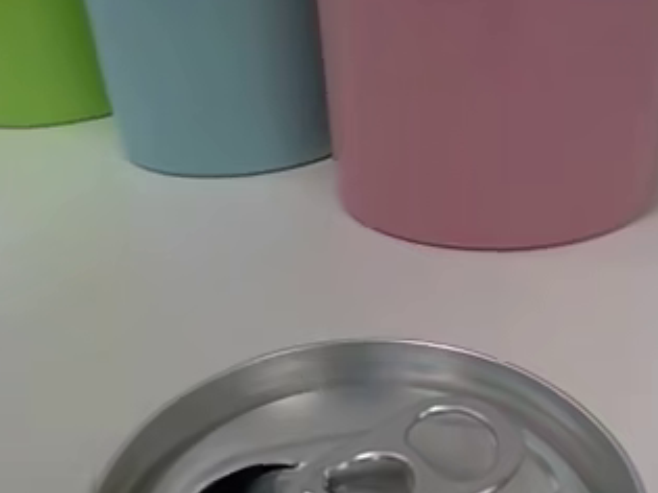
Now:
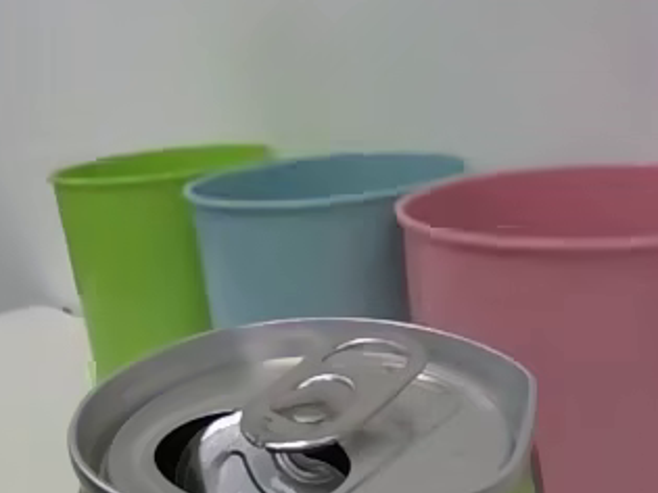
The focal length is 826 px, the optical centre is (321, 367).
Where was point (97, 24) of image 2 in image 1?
out of view
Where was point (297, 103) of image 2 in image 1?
out of view
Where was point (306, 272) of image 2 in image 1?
out of view
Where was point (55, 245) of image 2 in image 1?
out of view
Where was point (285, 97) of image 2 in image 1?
out of view
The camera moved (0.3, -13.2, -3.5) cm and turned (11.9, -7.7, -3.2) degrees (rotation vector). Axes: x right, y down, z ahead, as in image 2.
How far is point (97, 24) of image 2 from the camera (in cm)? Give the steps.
Same point in image 1: out of view, so can't triangulate
Estimated depth ≈ 77.9 cm
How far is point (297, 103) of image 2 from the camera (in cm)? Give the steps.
Same point in image 1: out of view, so can't triangulate
Estimated depth ≈ 60.8 cm
